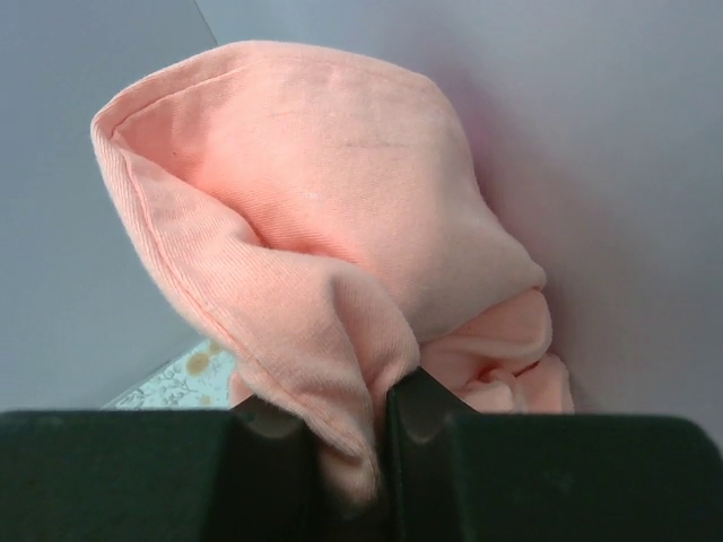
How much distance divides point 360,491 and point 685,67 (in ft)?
0.404

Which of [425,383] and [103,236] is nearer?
[425,383]

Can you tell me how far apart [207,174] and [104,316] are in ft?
1.985

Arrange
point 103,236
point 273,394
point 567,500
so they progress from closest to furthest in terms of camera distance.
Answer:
1. point 567,500
2. point 273,394
3. point 103,236

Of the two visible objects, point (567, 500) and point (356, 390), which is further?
point (356, 390)

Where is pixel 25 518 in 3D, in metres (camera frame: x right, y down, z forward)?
(-0.023, 0.016, 0.030)

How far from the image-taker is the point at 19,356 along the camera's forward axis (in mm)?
594

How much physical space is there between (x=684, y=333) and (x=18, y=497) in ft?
0.595

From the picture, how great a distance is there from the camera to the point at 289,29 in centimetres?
28.7

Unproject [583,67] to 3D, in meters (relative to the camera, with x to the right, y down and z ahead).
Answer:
(0.065, -0.062, 0.129)

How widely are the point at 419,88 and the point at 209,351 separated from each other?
2.189 feet

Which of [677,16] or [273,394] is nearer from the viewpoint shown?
[273,394]

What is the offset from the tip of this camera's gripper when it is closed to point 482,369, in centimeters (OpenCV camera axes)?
(4.6, 1.5, 1.3)

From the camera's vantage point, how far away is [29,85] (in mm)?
416

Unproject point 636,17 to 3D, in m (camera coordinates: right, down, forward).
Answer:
(0.070, -0.066, 0.111)

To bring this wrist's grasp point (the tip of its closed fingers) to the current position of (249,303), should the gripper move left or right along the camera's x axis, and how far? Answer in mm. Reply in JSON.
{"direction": "left", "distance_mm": 20}

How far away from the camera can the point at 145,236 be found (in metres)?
0.094

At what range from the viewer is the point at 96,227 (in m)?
0.541

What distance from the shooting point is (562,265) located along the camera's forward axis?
0.185 meters

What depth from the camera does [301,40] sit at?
0.279 meters

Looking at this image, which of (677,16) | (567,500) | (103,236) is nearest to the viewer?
(567,500)

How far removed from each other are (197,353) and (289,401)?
0.711 m

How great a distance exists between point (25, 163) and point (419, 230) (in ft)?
1.654

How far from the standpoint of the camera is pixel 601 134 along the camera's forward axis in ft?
0.446

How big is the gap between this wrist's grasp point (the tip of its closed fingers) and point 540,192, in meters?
0.090

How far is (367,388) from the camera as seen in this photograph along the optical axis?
9.3cm

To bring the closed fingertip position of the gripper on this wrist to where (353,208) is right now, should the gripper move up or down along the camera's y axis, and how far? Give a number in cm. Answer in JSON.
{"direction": "up", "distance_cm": 3.7}
